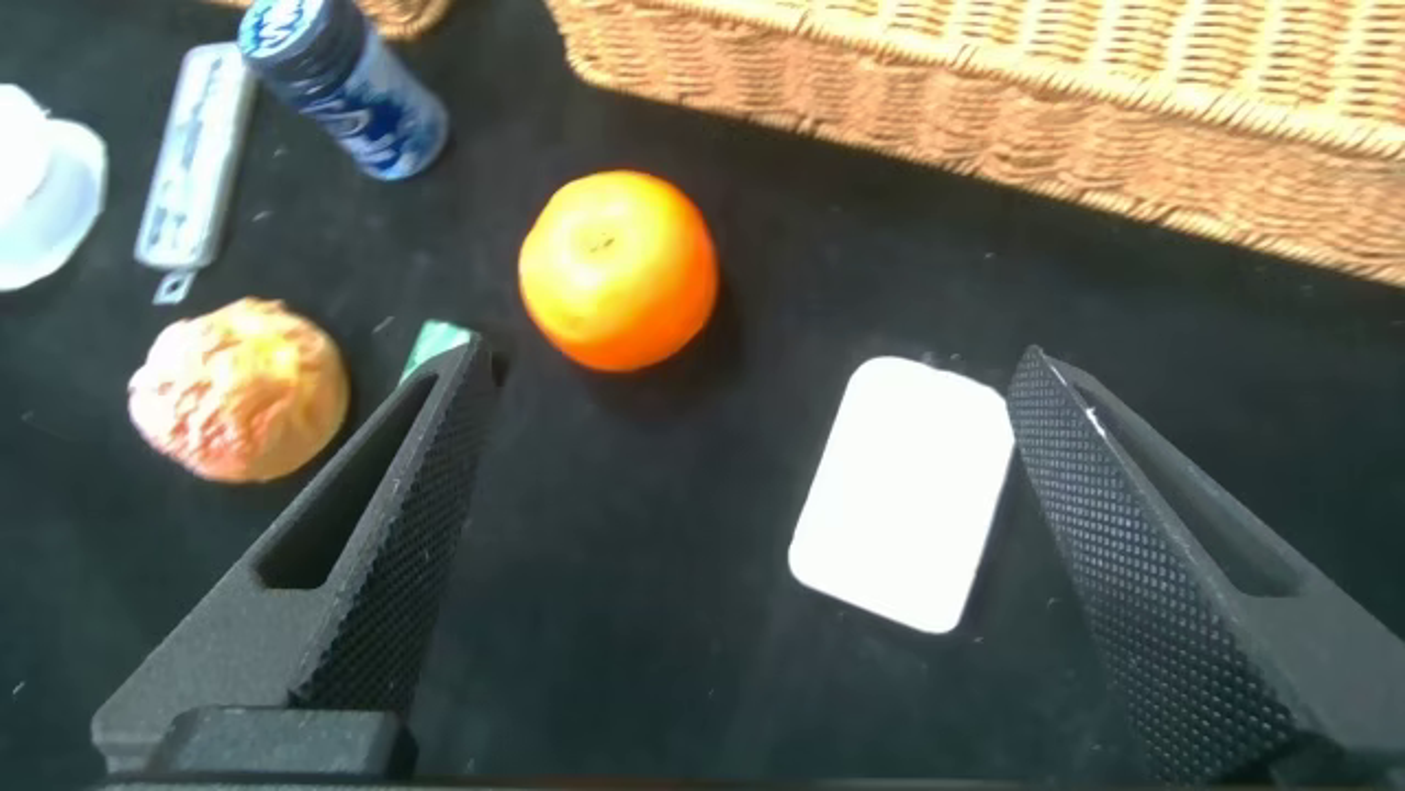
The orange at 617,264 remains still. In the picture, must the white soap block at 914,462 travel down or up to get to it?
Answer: up
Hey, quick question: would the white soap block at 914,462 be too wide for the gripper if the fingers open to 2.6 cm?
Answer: yes
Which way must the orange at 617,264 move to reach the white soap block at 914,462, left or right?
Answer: right
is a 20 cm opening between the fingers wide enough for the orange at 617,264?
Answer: yes
